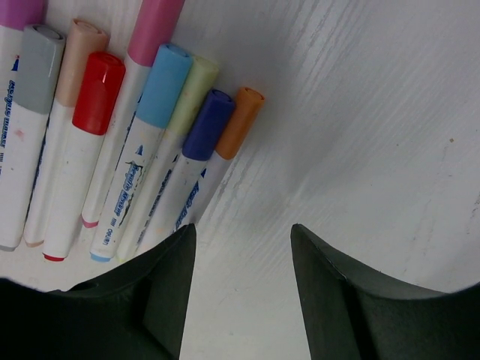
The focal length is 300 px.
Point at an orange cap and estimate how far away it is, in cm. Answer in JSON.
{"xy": [249, 100], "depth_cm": 12.1}
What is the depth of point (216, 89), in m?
0.12
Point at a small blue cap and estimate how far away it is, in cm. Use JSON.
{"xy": [219, 105], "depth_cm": 11.9}
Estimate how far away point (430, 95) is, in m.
0.13
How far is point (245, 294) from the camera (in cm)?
21.2
